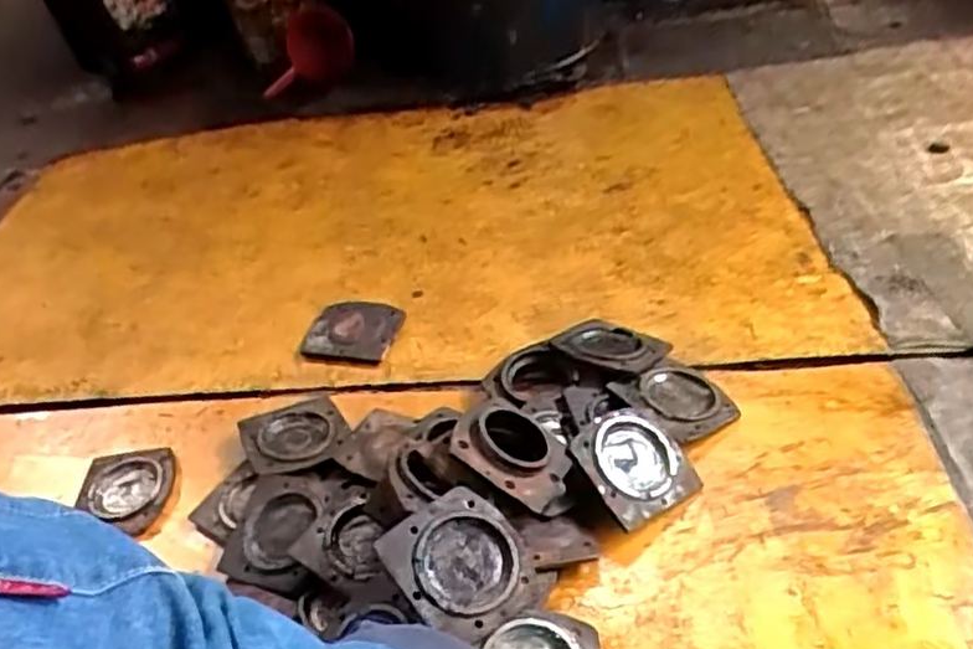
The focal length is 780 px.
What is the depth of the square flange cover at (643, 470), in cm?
118.3
